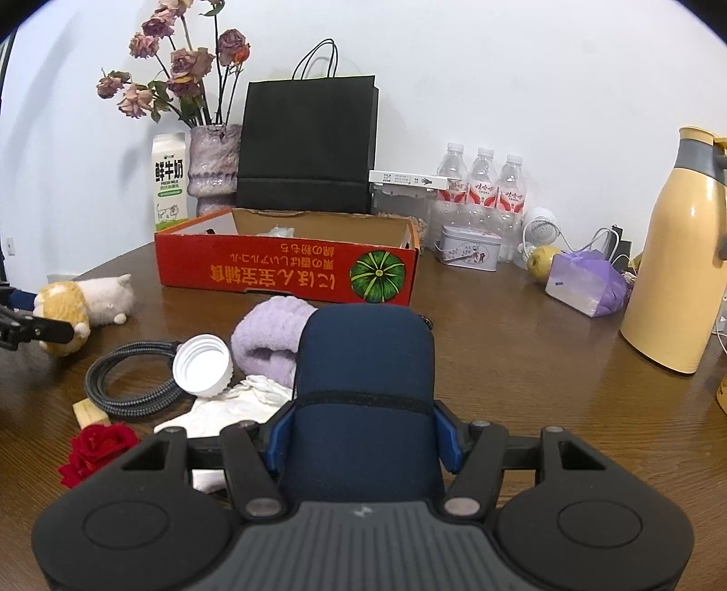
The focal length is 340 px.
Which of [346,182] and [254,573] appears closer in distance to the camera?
[254,573]

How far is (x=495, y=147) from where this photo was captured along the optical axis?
0.59 meters

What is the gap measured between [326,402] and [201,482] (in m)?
0.07

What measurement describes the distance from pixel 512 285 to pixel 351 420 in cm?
48.1

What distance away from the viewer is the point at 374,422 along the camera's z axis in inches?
4.28

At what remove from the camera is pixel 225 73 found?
1.472 ft

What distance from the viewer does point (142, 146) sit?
655 mm

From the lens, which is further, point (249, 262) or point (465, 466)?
point (249, 262)

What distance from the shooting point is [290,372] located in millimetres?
219

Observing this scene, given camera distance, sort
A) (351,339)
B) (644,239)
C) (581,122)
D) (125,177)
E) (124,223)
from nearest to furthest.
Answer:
(351,339) → (581,122) → (644,239) → (125,177) → (124,223)

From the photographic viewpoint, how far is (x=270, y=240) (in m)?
0.35

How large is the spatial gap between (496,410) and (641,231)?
29.42 inches

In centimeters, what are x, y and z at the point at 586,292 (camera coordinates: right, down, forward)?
(32.8, -5.1, 42.0)

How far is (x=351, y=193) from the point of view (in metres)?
0.56

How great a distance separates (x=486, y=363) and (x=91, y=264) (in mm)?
1168

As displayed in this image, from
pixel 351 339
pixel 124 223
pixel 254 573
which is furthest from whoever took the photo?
pixel 124 223

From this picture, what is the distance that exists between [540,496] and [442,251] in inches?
21.46

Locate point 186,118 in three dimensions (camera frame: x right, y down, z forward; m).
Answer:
(-0.359, -0.421, 0.517)

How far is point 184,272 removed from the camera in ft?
1.24

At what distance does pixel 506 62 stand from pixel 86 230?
1245mm

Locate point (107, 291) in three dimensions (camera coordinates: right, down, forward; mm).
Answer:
(-267, -38, 275)

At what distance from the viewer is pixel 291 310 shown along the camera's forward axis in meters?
0.23

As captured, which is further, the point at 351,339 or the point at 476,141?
the point at 476,141
